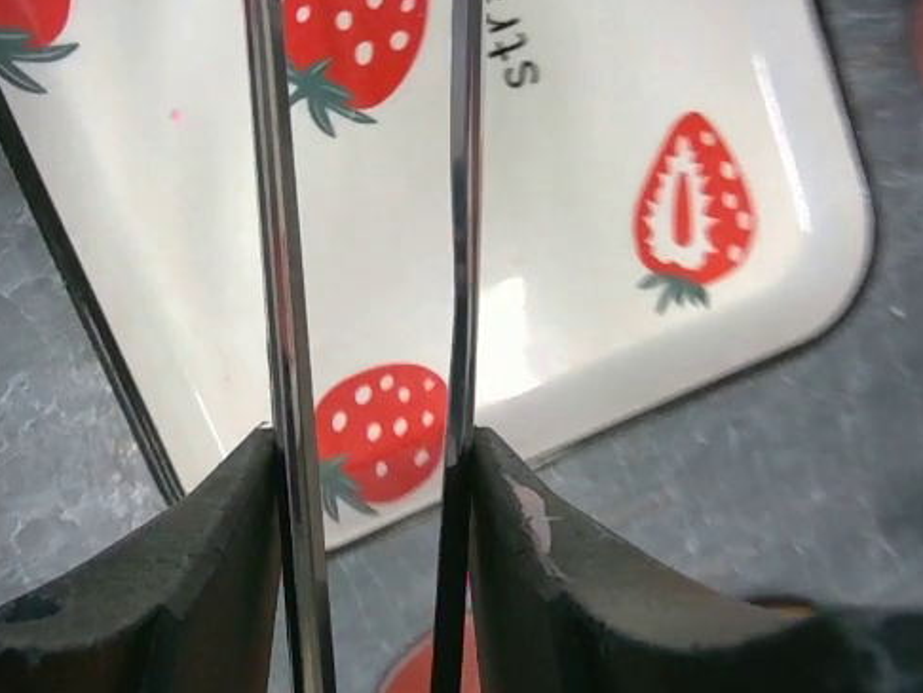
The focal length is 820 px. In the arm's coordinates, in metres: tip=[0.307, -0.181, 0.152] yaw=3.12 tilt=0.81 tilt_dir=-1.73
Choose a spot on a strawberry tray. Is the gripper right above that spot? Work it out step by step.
Strawberry tray: at (675, 196)
Spot straight below the gripper: (320, 370)
Error right in the picture ≈ 0.126 m
Error up in the picture ≈ 0.060 m
Picture right, in the arm's axes = (cos(yaw), sin(yaw)) = (cos(3.12), sin(3.12)) = (-1.000, 0.022)
Picture up, in the arm's axes = (-sin(yaw), cos(yaw)) = (-0.022, -1.000)
Move = error right × picture right + error up × picture up = 0.126 × (-1.000, 0.022) + 0.060 × (-0.022, -1.000) = (-0.127, -0.057) m
Goal = tip + move = (0.307, -0.181) + (-0.127, -0.057) = (0.180, -0.238) m
Distance to move = √((-0.127)² + (-0.057)²) = 0.139 m
Lined up (within 0.02 m)? 0.139 ≥ 0.02, so no
